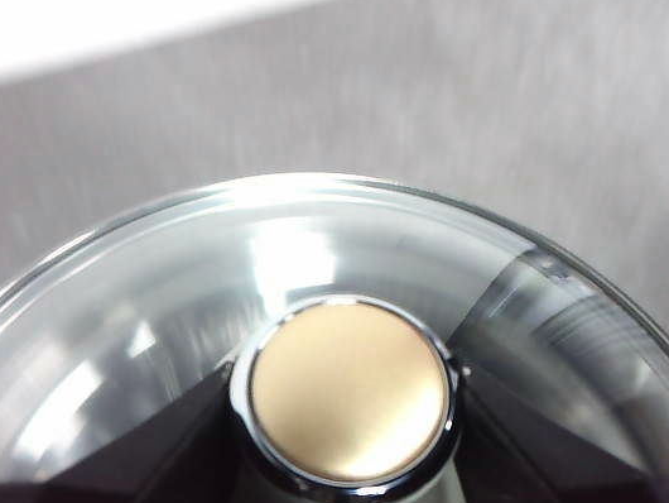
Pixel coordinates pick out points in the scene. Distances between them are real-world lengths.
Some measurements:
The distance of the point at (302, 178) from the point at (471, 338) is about 8.0 centimeters.
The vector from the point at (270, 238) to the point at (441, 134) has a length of 38.5 centimeters.
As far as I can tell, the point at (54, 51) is 60.8 centimeters from the camera.
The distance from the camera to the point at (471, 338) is 17.9 centimeters.
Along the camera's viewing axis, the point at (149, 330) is 17.7 centimeters out.
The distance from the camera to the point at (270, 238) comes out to 19.3 centimeters.
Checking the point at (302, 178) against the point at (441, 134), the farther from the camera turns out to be the point at (441, 134).
